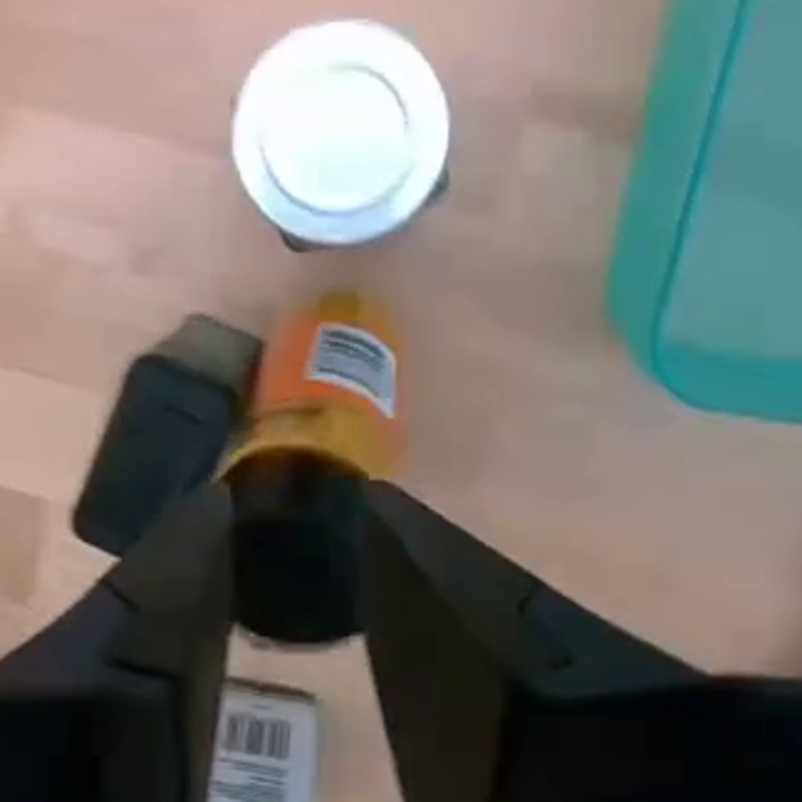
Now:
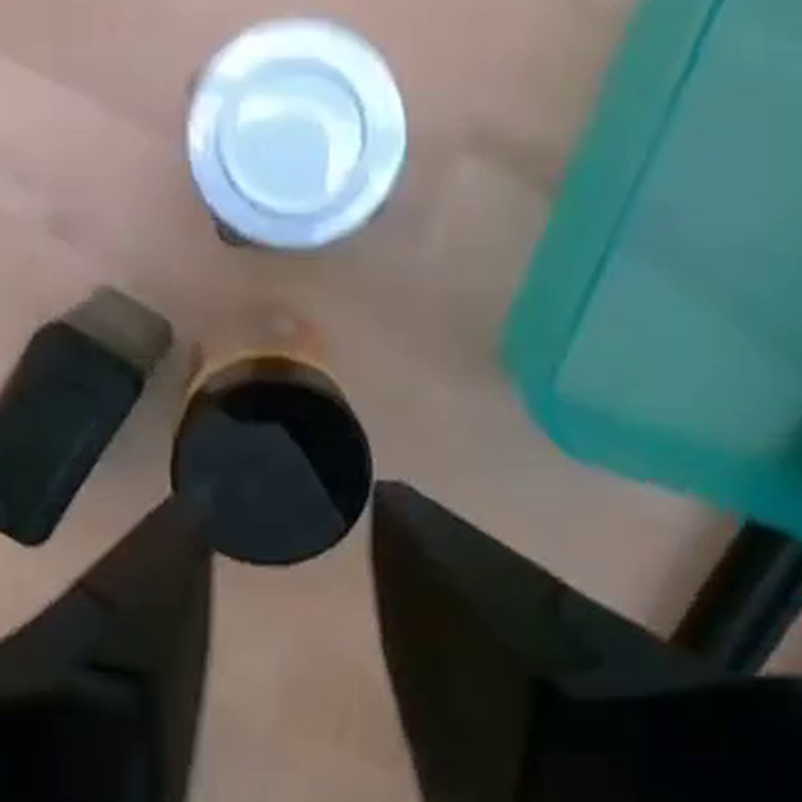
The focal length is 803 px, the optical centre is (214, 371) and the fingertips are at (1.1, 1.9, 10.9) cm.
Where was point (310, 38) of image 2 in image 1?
[338, 37]
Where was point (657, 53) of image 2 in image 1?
out of view
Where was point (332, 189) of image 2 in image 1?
[383, 178]
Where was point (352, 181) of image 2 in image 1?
[400, 167]
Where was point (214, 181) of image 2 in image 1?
[266, 193]
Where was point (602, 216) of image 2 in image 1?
[679, 156]
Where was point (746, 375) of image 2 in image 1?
out of view
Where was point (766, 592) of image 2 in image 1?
out of view
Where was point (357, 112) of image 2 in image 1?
[396, 99]
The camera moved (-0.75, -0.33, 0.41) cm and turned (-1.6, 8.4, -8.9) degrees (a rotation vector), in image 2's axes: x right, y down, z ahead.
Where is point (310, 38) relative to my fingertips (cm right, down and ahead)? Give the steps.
Match in image 1: (338, 37)
Lens distortion: small
Corrected for the turn = (338, 37) rotated by (1.6, -8.4, 8.9) degrees = (272, 30)
Parallax in x = 272 − 310 = -38 px
Pixels from centre = 272 − 214 = 58 px
Depth = (focal length × move right − pixels from centre × move ahead) / parallax = (803 × (-0.75) − 58 × 0.41) / (-38) = (-602.25 − 23.78) / (-38) = -626.03 / (-38) = 16.5 cm
Right of the camera = (x − centre x) × depth / focal length = (310 − 214) × 16.5 / 803 = 2.0 cm
Down from the camera = (y − centre y) × depth / focal length = (38 − 371) × 16.5 / 803 = -6.8 cm
From the fingertips = (right, down, depth) − fingertips = (2.0, -6.8, 16.5) − (1.1, 1.9, 10.9) = (0.9, -8.7, 5.6) cm
Between the fingers? no
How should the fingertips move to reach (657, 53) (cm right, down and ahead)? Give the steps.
Match in image 1: out of view, so can't triangulate
Depth by eye ≈ 22.8 cm
Right of the camera ≈ 12.7 cm
Down from the camera ≈ -9.2 cm
From the fingertips = (right, down, depth) − fingertips = (12.7, -9.2, 22.8) − (1.1, 1.9, 10.9) = (11.6, -11.1, 11.9) cm
Between the fingers? no
